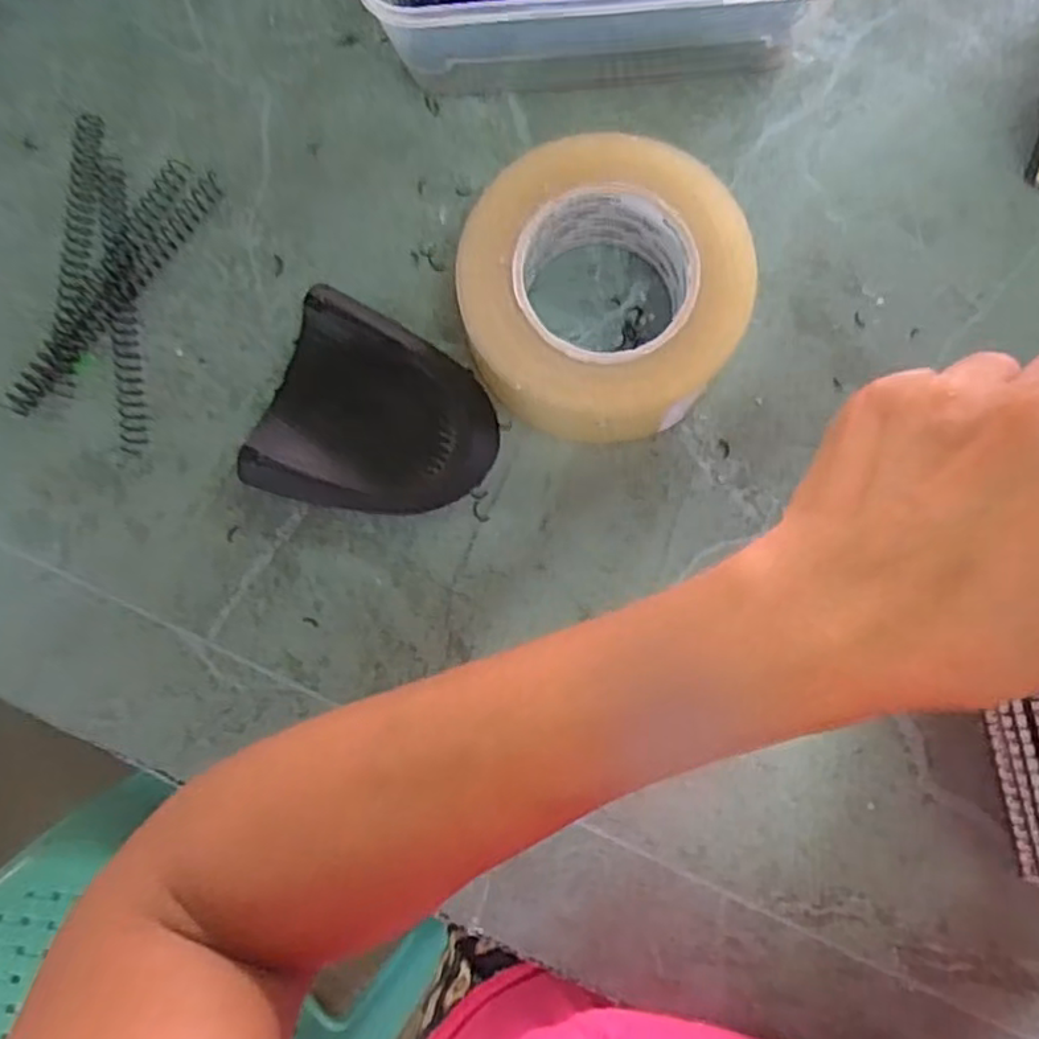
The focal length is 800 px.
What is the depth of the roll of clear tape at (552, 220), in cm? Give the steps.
Edges: (606, 133), (606, 442)
Actual size ≈ 14.6 cm
Apparent size = 442 − 133 = 309 px
Distance from the camera = focal length × actual size ÷ apparent size = 800 × 14.6 ÷ 309 = 37.8 cm
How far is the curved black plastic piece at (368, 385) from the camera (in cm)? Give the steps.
Edges: (281, 383), (489, 472)
Actual size ≈ 10.9 cm
Apparent size = √((489 − 281)² + (472 − 383)²) = 226 px
Distance from the camera = focal length × actual size ÷ apparent size = 800 × 10.9 ÷ 226 = 38.6 cm
